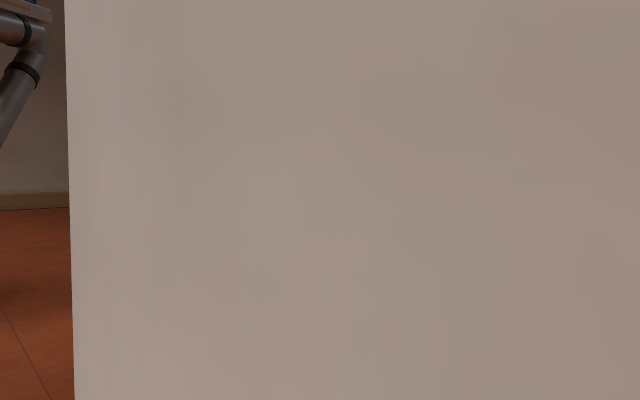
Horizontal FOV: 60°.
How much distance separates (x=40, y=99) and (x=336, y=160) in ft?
16.689

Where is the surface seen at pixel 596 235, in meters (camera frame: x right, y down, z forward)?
(0.057, 0.007, 0.115)

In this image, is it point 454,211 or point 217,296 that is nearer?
point 454,211

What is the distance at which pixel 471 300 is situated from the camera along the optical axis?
0.141 m

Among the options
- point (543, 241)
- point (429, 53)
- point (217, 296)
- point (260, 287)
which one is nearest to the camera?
point (543, 241)

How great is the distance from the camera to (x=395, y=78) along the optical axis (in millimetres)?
158

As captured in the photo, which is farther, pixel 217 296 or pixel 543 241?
pixel 217 296

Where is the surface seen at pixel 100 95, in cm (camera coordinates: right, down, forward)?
(-15.3, -7.3, 38.6)

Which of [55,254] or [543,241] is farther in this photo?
[55,254]

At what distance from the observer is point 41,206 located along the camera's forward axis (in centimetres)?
471.2

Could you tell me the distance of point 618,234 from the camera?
11.1cm

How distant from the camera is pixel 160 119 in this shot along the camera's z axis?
0.300 metres

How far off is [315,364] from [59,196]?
201.27 inches

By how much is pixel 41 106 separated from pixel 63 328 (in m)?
3.187

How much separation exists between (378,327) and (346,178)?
4.8 centimetres

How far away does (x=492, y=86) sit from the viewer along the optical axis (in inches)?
5.22

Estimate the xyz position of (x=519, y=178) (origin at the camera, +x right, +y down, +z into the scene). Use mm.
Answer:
(46, -5, 128)

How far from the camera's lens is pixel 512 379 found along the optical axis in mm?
132

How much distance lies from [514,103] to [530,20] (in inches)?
0.72

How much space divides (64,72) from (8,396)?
379.4cm

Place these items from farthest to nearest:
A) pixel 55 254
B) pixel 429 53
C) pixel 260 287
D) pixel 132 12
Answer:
pixel 55 254 > pixel 132 12 > pixel 260 287 > pixel 429 53

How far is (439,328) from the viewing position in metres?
0.150

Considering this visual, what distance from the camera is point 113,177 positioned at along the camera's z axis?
1.221 ft
